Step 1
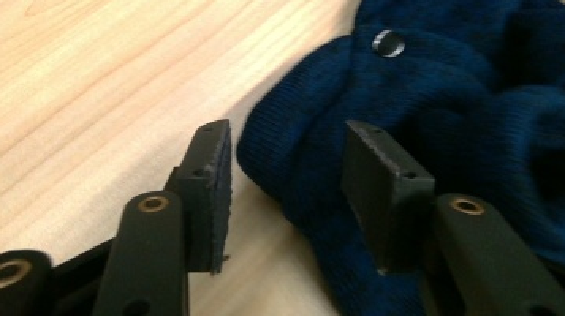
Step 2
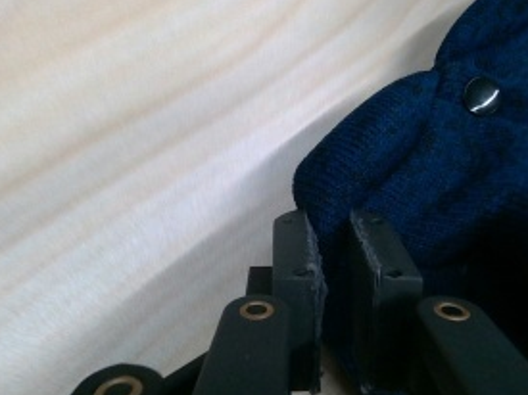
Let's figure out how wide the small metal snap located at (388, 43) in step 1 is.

1.3 cm.

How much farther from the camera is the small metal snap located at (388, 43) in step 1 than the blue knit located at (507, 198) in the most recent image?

3.1 cm.

